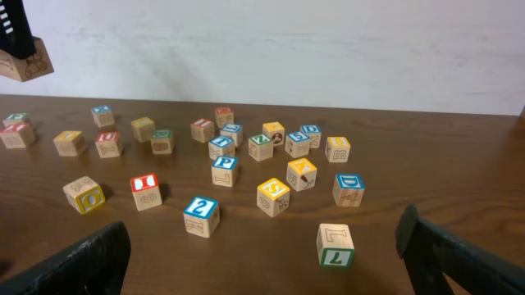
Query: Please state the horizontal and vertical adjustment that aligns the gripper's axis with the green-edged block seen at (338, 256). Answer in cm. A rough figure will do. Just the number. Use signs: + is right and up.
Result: 7, -13
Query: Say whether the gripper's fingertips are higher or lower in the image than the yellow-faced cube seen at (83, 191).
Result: lower
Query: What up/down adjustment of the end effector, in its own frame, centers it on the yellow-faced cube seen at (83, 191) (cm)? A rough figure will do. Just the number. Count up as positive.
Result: -11
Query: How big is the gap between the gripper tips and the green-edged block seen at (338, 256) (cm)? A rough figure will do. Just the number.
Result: 19
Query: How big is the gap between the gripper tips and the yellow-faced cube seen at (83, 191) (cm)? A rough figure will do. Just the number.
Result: 30
